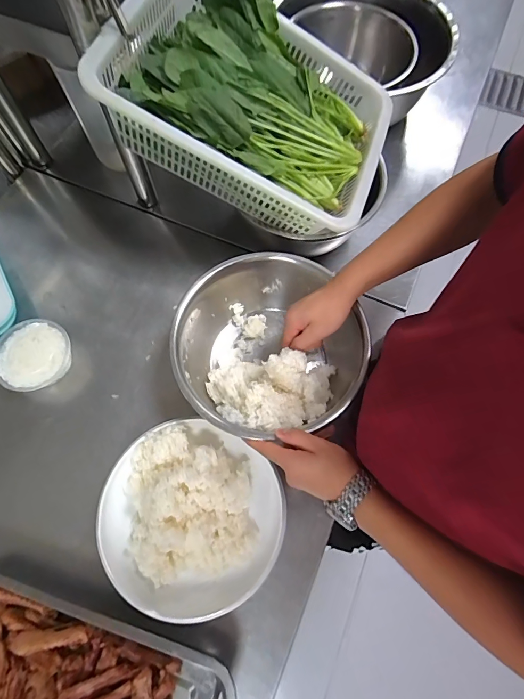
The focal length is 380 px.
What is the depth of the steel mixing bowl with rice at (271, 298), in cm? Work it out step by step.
Edge pixels: (169, 346), (370, 346)
Actual size ~ 30.4 cm
Apparent size = 370 - 169 = 201 px
Distance from the camera = focal length * actual size / apparent size = 380 * 30.4 / 201 = 57.5 cm
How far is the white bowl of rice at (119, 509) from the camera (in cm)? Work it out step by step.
Edge pixels: (190, 419), (190, 624)
Actual size ~ 27.3 cm
Apparent size = 624 - 419 = 205 px
Distance from the camera = focal length * actual size / apparent size = 380 * 27.3 / 205 = 50.6 cm
